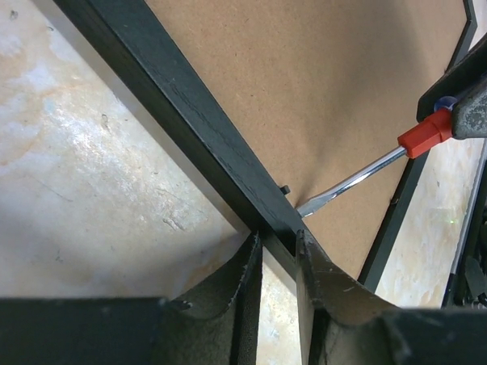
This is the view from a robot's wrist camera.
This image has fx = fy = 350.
The arm's lateral step to align the jaws with the screwdriver at 430,132 is 6.4 cm right.
Along the camera's viewing axis, the screwdriver at 430,132 is 14.6 cm out.
